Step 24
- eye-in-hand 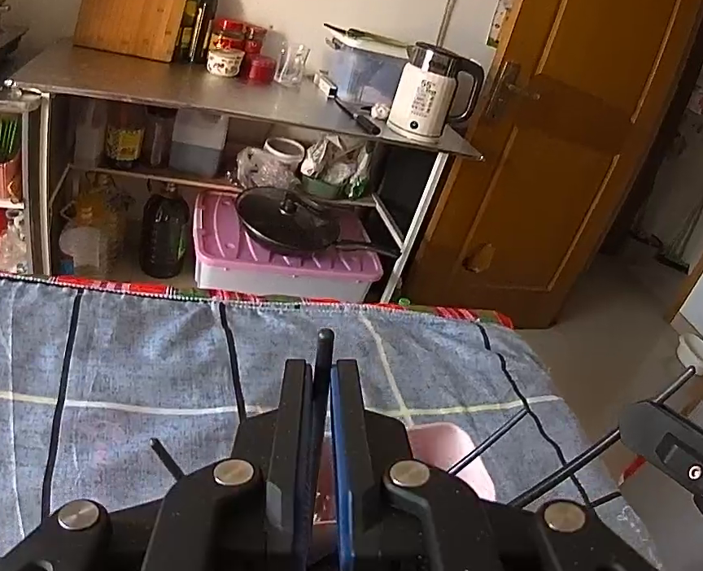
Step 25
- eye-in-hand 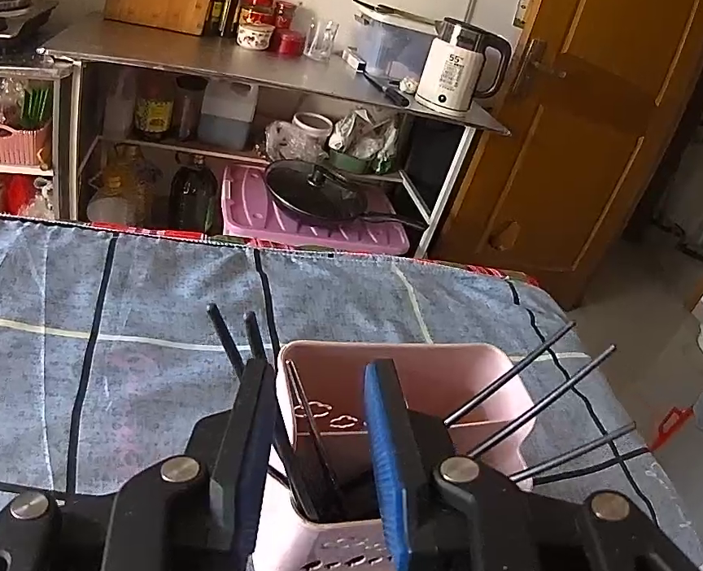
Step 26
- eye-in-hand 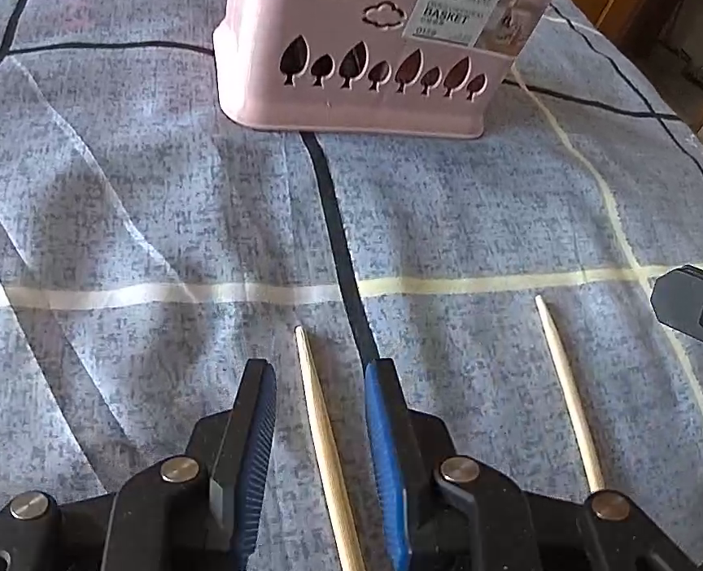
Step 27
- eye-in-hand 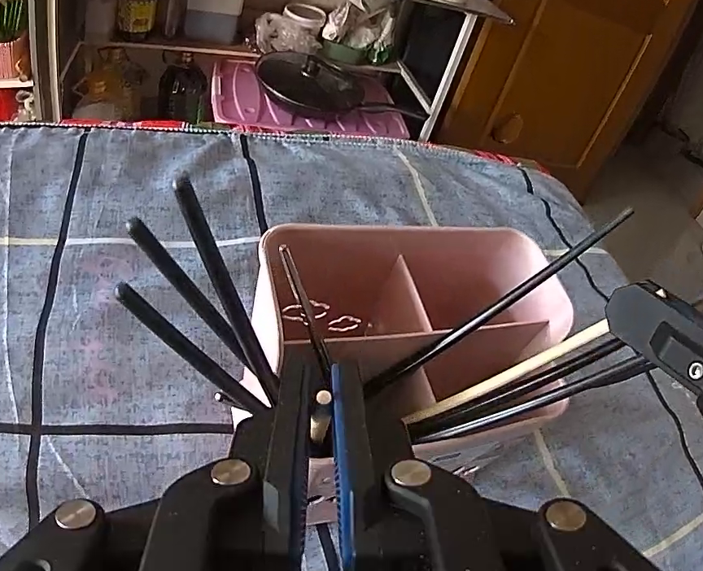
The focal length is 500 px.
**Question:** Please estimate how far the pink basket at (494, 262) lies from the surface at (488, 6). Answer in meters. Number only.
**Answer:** 1.13

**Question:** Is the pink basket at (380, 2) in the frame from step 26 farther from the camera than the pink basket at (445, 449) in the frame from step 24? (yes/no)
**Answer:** No.

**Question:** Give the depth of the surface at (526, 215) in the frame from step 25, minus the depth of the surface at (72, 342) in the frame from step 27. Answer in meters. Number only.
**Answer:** 1.36

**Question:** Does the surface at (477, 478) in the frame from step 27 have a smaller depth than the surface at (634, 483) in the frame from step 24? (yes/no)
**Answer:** Yes.

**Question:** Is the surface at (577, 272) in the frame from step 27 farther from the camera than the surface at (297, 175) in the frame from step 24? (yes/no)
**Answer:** No.

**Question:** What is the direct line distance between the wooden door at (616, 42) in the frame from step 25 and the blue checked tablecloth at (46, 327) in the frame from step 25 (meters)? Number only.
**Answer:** 1.62

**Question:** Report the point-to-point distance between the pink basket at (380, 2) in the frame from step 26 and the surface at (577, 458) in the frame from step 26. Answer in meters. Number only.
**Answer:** 0.20

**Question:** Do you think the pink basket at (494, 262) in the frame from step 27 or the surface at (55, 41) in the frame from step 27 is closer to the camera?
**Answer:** pink basket at (494, 262) in the frame from step 27

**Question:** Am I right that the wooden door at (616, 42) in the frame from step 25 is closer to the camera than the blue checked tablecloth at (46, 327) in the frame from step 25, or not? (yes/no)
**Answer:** No.

